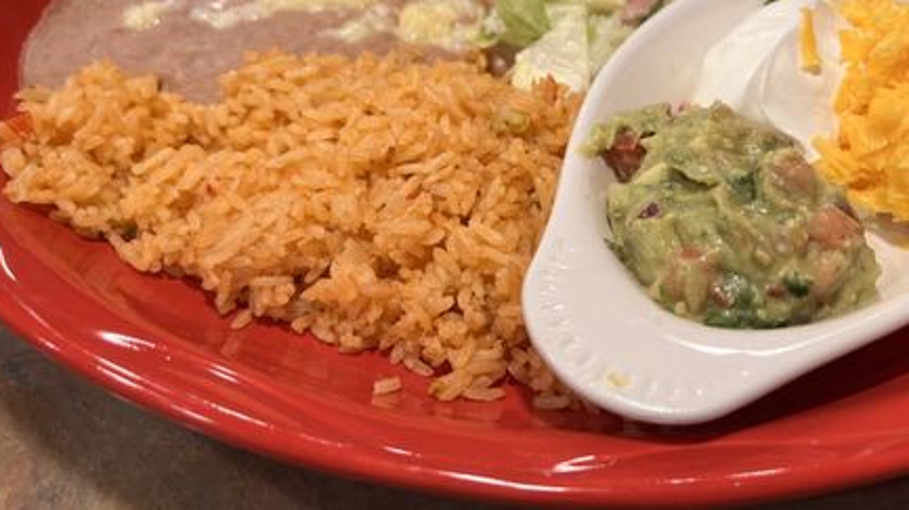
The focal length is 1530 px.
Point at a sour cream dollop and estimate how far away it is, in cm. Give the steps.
Position in the image: (777, 70)
Endpoints: (700, 103), (840, 24)
Size in the image = √((840 - 700)² + (103 - 24)²) = 161 px
True size ≈ 4.3 cm
Distance from the camera = focal length × true size / size in the image = 1530 × 4.3 / 161 = 40.9 cm
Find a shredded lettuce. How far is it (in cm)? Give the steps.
Position in the image: (557, 51)
Endpoints: (530, 87), (586, 11)
Size in the image = √((586 - 530)² + (87 - 11)²) = 94 px
True size ≈ 2.8 cm
Distance from the camera = focal length × true size / size in the image = 1530 × 2.8 / 94 = 45.6 cm
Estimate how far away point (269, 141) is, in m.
0.40
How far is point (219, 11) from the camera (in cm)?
47.3
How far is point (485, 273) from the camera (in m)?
0.37
